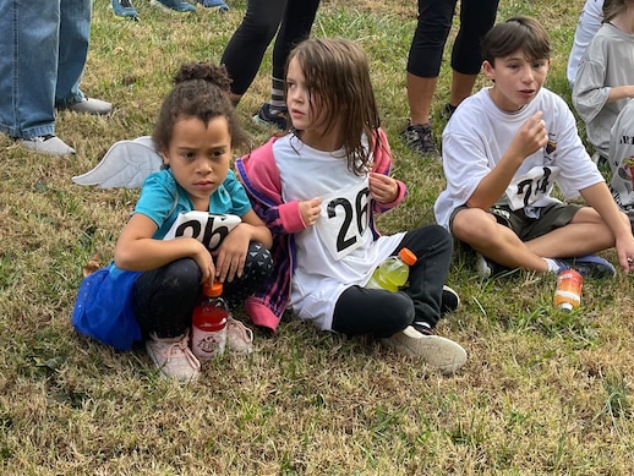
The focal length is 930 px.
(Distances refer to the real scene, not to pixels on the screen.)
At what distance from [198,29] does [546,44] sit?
112 inches

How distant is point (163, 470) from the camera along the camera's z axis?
2377mm

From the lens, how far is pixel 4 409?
2542 millimetres

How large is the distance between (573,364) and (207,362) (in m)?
1.13

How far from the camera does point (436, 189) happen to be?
159 inches

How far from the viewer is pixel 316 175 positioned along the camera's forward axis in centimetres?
302

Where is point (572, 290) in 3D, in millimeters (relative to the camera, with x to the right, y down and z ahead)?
(877, 181, 3290)

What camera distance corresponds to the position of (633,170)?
3809 mm

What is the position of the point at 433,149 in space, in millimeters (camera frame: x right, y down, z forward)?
(539, -409, 4377)

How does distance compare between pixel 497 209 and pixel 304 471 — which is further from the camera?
pixel 497 209

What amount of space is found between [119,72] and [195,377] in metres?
2.71

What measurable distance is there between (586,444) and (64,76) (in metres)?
3.00

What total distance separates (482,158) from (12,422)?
1894mm

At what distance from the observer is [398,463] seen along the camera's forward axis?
248 cm

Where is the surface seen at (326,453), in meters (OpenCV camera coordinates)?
(0.02, 0.57, 2.49)

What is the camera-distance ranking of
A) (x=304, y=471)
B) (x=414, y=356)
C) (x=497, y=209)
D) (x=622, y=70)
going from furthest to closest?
(x=622, y=70), (x=497, y=209), (x=414, y=356), (x=304, y=471)

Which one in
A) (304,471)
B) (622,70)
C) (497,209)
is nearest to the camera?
(304,471)

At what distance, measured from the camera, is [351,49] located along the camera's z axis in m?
2.91

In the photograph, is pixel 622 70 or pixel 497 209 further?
pixel 622 70

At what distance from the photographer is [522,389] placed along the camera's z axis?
9.23 feet

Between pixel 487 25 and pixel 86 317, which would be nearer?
pixel 86 317

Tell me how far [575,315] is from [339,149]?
3.25ft

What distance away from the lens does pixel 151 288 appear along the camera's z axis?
262cm
